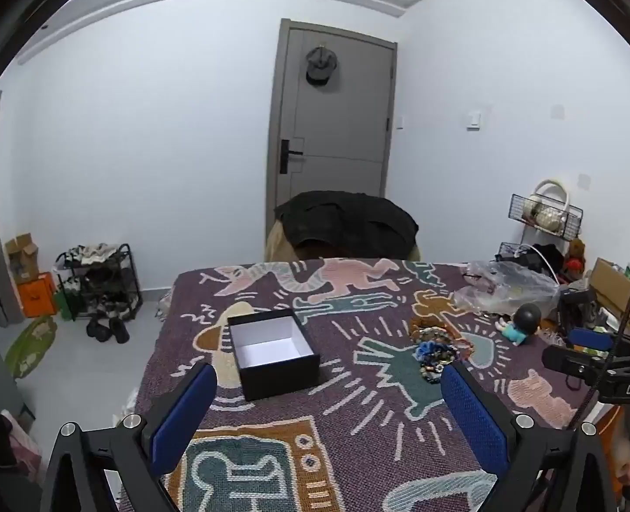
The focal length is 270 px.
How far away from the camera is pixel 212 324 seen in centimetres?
44.9

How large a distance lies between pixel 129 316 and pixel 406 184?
2.123m

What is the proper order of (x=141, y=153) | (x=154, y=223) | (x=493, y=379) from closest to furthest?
(x=493, y=379), (x=141, y=153), (x=154, y=223)

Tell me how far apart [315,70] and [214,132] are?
30.01 inches

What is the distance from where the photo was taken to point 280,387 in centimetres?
31.2

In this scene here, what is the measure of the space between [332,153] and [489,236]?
3.864 ft

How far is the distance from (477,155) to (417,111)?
0.625 metres

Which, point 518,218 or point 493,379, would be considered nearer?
point 493,379

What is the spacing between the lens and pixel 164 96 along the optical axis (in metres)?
1.329

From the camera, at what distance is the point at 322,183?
1.854 metres

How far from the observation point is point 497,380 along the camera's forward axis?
1.067ft

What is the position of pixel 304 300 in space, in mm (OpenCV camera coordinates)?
(-22, 92, 552)

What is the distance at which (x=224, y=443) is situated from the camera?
0.233 m

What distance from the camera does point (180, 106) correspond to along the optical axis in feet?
4.569

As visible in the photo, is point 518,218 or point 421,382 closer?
point 421,382

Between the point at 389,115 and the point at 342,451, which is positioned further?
the point at 389,115

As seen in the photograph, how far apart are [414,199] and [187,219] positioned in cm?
150.9

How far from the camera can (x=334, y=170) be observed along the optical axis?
1.839 metres

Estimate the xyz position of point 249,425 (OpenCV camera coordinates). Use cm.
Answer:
(-8.0, 19.7, 26.5)

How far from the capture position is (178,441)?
6.7cm

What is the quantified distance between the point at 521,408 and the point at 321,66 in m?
1.874

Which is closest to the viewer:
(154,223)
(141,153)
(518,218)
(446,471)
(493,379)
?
(446,471)

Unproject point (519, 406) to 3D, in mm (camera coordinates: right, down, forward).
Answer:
(313, 221, 273)
